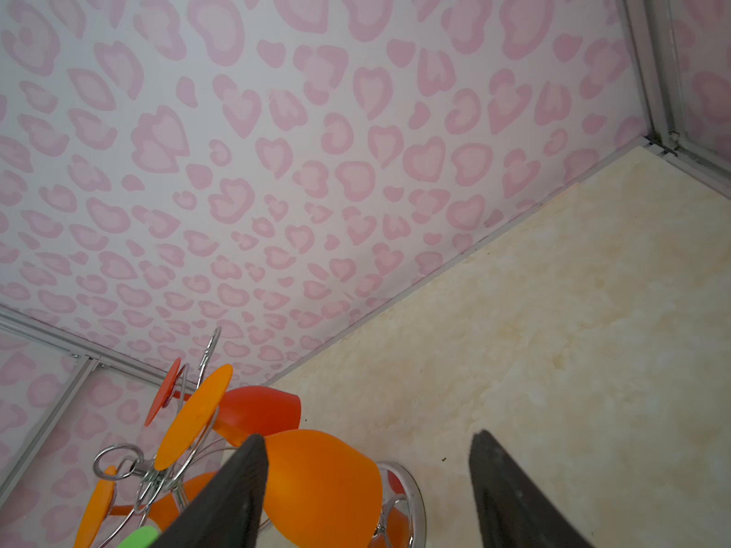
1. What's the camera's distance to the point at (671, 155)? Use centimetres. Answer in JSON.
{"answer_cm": 43.9}
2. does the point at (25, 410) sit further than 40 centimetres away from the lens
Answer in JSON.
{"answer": true}
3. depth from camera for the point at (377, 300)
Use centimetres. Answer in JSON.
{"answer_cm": 71.8}
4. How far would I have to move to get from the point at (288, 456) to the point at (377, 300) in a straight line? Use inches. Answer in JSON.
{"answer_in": 19.1}
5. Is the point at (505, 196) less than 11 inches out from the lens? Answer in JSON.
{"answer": false}
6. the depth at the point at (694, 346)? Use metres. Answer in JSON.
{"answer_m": 0.312}
